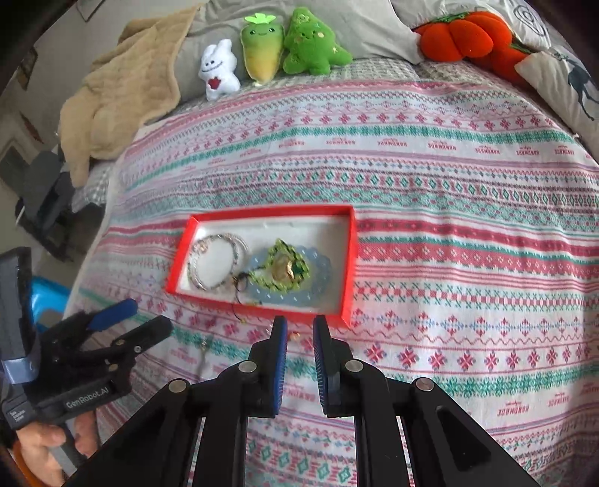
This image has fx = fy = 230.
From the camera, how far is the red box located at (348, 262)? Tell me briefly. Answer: Somewhere near 165 millimetres.
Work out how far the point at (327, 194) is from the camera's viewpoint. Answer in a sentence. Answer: Its depth is about 251 millimetres.
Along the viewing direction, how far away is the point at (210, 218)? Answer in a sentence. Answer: Its depth is about 237 millimetres.
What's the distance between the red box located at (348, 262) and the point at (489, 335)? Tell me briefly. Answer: Roughly 152 millimetres in a straight line.
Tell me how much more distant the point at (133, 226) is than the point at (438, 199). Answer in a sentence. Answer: Depth difference is 147 millimetres.
